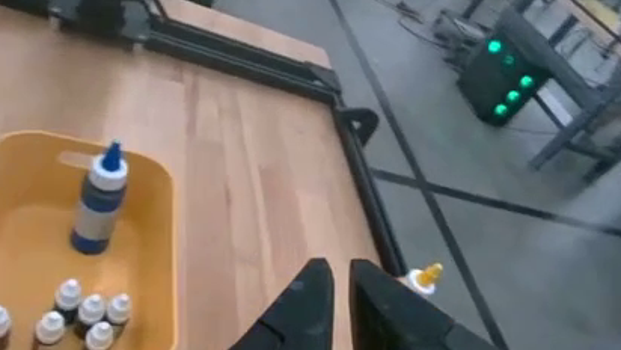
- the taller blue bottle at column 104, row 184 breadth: 31 mm
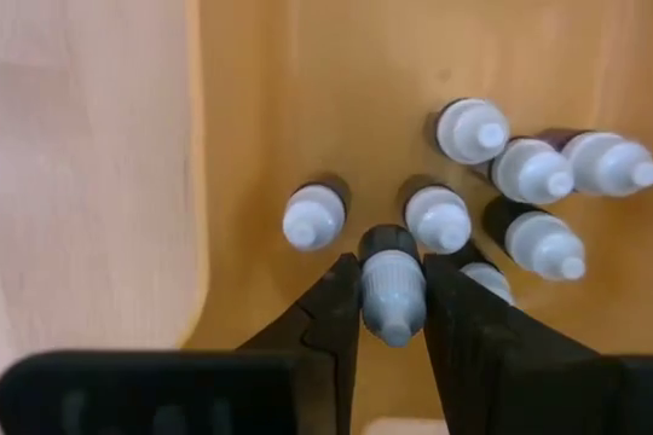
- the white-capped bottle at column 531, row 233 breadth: 17 mm
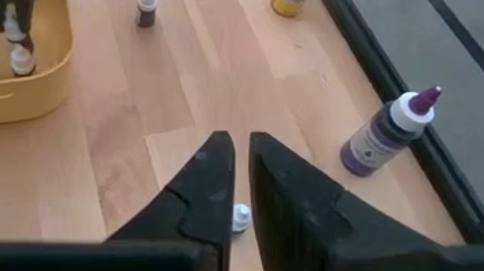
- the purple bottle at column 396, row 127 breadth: 32 mm
